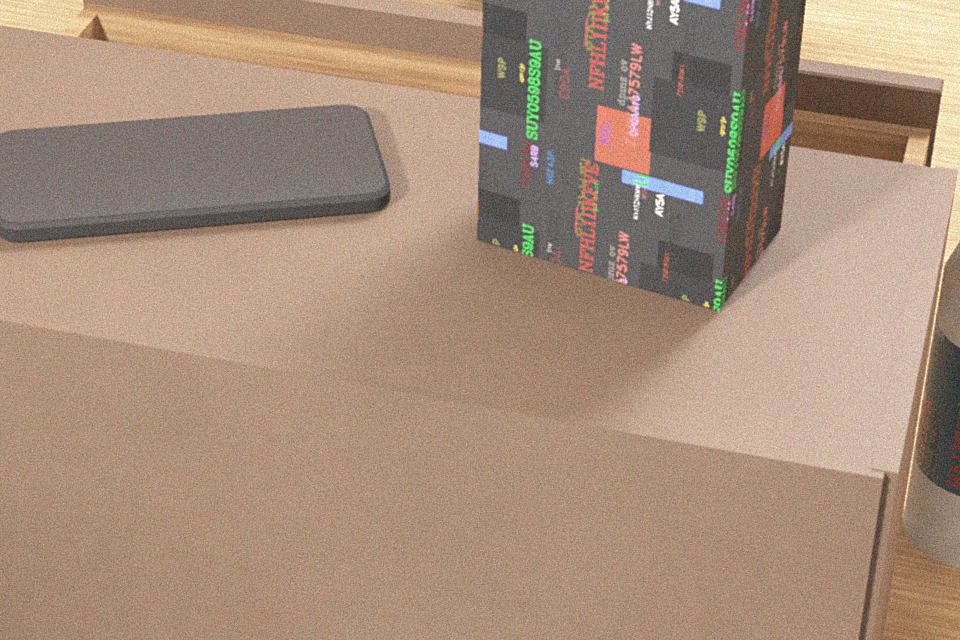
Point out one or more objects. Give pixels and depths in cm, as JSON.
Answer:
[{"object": "phone", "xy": [189, 172], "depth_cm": 87.0}]

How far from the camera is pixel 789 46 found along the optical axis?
31.65 inches

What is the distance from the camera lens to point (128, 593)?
0.863 meters

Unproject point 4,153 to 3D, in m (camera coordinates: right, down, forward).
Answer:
(-0.177, -0.062, 0.878)

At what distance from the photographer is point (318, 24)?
3.383 feet

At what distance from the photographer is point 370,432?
0.790 m

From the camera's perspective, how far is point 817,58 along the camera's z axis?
1.448m

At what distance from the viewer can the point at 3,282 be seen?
82.3cm

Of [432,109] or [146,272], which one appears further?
[432,109]

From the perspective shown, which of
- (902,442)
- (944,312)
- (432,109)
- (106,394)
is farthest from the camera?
(944,312)

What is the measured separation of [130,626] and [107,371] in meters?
0.117

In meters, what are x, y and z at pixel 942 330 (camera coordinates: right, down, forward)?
(0.198, 0.004, 1.012)

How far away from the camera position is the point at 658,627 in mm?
804

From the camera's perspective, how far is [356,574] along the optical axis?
0.828m

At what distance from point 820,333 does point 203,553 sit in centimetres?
23.2

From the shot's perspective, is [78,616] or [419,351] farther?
[78,616]

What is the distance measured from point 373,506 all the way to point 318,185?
5.06 inches

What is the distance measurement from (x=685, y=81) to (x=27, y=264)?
24.2 cm
